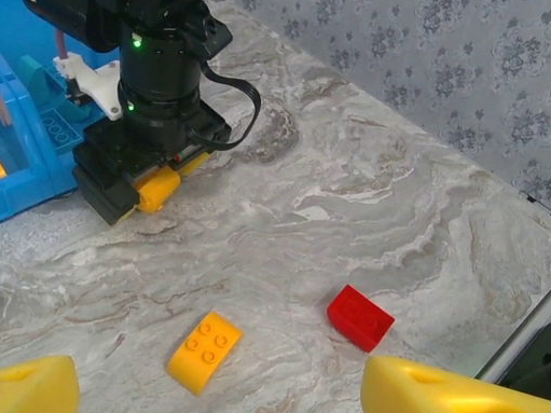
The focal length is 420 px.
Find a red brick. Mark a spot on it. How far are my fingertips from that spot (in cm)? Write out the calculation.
Where the fingertips would meet: pixel (219, 379), depth ≈ 9.3 cm
Red brick: pixel (360, 315), depth ≈ 34.7 cm
Ahead = object depth - fingertip depth = 34.7 - 9.3 = 25.4 cm
Right of the fingertips ≈ 12.0 cm
Down from the fingertips ≈ 4.3 cm
Total distance = √(ahead² + right² + down²) = √(25.4² + 12.0² + 4.3²) = 28.4 cm
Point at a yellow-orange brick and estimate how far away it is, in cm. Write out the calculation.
Position in the image: (204, 350)
Opposite edges: (179, 383), (226, 320)
Size in the image = √((226 - 179)² + (383 - 320)²) = 79 px
Real size ≈ 6.0 cm
Depth = focal length × real size / size in the image = 420 × 6.0 / 79 = 31.9 cm
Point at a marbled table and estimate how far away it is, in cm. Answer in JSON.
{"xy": [424, 209], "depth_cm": 46.0}
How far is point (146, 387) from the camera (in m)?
0.32
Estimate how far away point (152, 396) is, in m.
0.32
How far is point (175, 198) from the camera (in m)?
0.44
